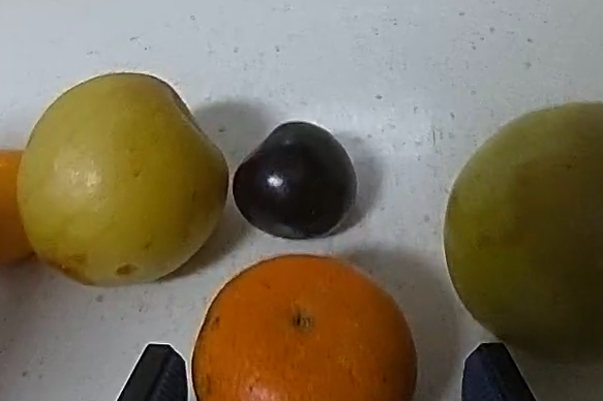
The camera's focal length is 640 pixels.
Panning a tight window horizontally from the orange at 305,359 toward the yellow-green fruit at 564,238: is that a pan to the right or left?
(1) right
(2) left
-> (1) right
With one ping from a sonar on the camera, would it pick up the echo off the dark fruit at 294,186 before the one off the yellow-green fruit at 564,238?
(1) no
(2) yes
-> (1) no
In the OpenGL convention, where the camera looks down the negative z axis, which object has a z value nearer to zero, the yellow-green fruit at 564,238 or the dark fruit at 294,186?
(1) the yellow-green fruit
(2) the dark fruit
-> (1) the yellow-green fruit
Dragging the mouse pointer from the dark fruit at 294,186 to the yellow-green fruit at 564,238 in this image, which way would it move, right or left?
(1) right
(2) left
-> (1) right
Reading the picture as a north-up map, is the yellow-green fruit at 564,238 further north than the orange at 305,359?
(1) no
(2) yes
-> (2) yes
